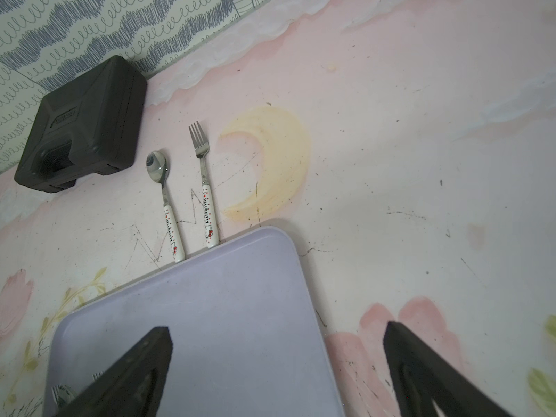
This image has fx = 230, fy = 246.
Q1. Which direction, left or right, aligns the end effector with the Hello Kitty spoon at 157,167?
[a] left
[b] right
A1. [a]

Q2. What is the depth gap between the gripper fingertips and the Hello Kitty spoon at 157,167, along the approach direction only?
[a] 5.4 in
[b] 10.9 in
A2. [b]

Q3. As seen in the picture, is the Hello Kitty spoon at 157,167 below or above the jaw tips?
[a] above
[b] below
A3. [a]

